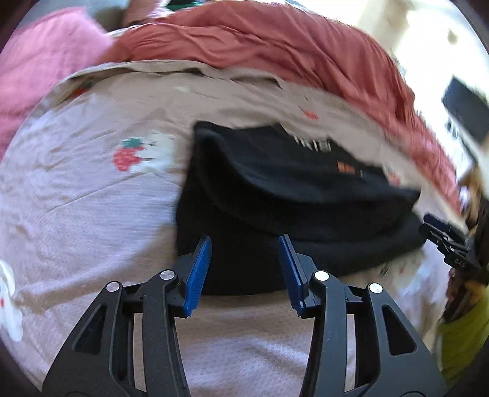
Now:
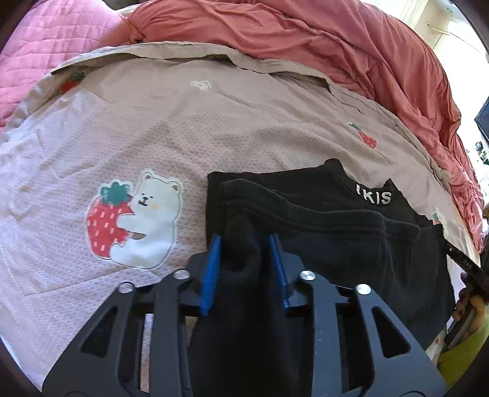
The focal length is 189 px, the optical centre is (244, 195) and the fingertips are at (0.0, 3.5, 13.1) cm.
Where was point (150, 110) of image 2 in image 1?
[148, 103]
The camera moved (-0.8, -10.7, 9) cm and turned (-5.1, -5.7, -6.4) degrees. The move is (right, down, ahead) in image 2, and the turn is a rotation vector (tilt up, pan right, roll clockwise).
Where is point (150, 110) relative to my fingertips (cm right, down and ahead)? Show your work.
In image 1: (148, 103)
Lens distortion: too large to triangulate
Depth: about 19.5 cm
Right of the camera: about -11.5 cm
Down from the camera: about -10.4 cm
From the fingertips = (right, down, depth) - fingertips = (-11.5, -10.4, 19.5) - (0.0, 3.5, 13.1) = (-11.5, -13.9, 6.4) cm
Is that point where the fingertips would close? no
